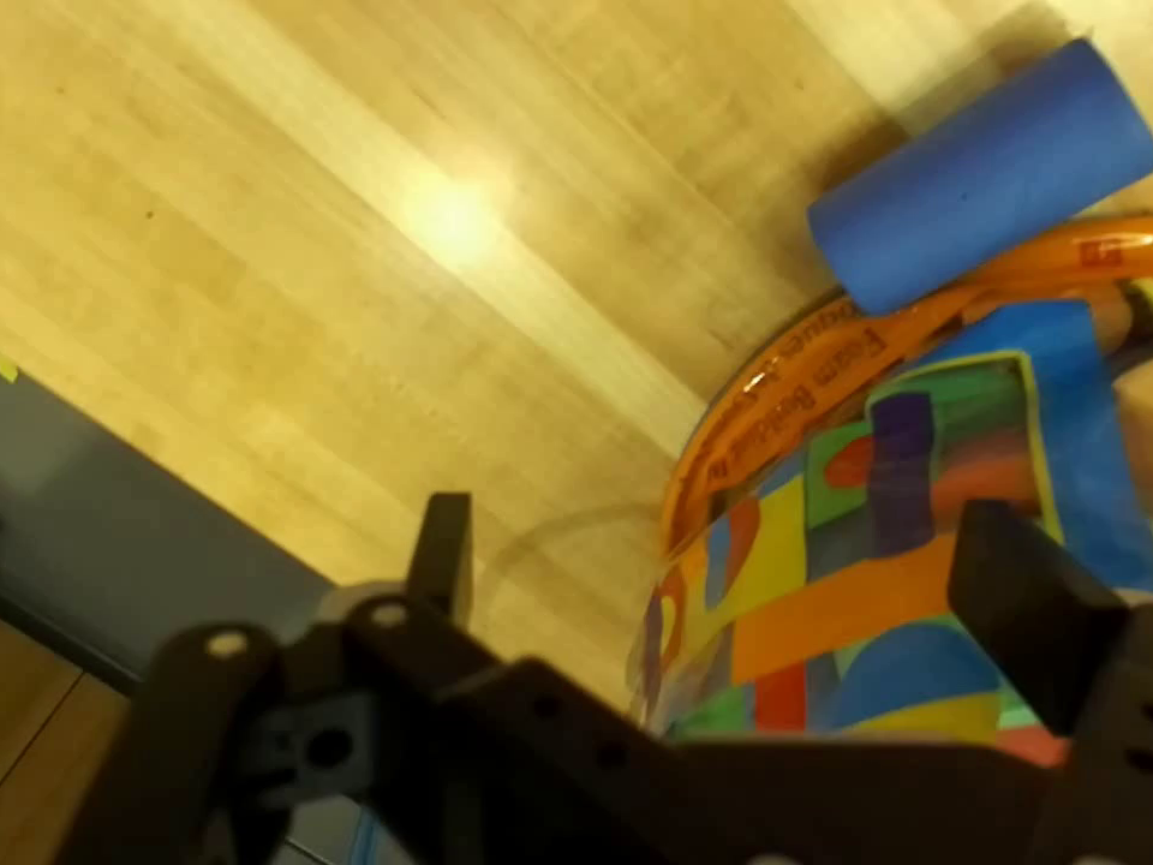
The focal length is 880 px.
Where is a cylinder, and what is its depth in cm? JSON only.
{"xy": [986, 179], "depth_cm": 20.9}
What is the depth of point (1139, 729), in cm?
8.8
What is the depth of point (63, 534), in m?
2.069
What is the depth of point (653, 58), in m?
0.246
